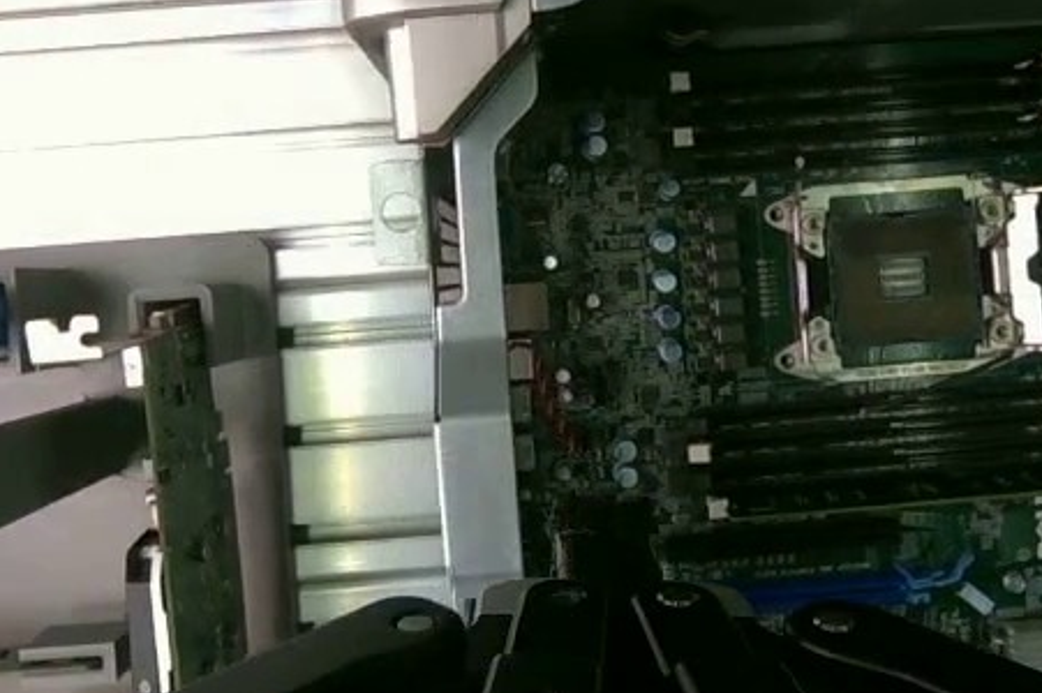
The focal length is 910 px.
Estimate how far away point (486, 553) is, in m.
0.196
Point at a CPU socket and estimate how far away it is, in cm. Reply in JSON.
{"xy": [899, 264], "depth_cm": 34.6}
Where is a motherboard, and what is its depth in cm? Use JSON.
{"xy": [888, 326], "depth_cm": 34.6}
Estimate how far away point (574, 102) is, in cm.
34.7
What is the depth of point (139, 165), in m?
0.365
